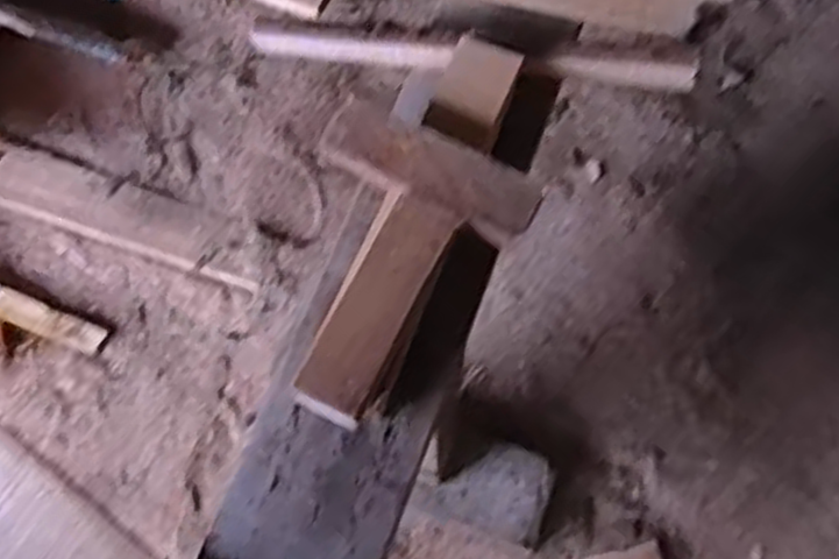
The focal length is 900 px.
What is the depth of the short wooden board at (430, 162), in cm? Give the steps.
Edges: (328, 122), (532, 221)
Actual span ~ 14.3 cm
Span in pixels = sqrt((532 - 328)**2 + (221 - 122)**2) = 227 px
Distance from the camera = focal length * actual span / span in pixels = 900 * 14.3 / 227 = 56.7 cm
